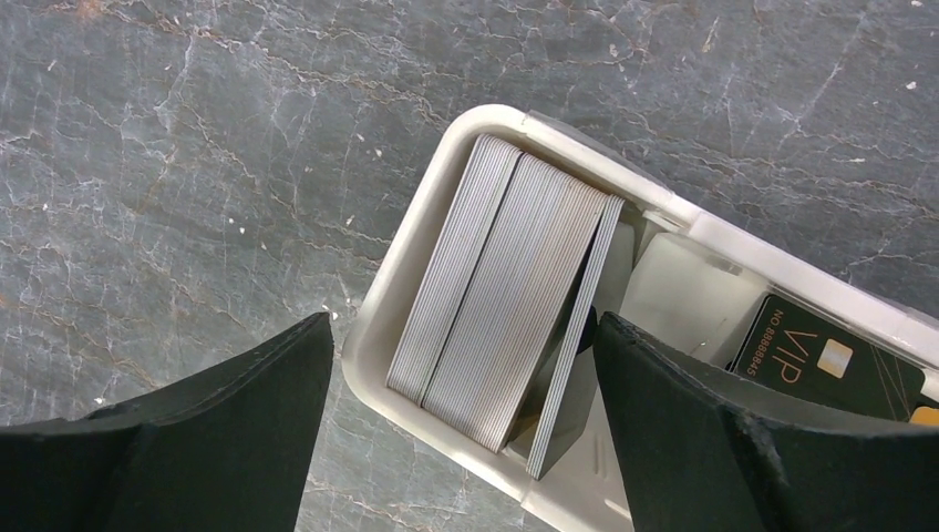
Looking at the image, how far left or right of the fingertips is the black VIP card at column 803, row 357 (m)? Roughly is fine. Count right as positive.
0.11
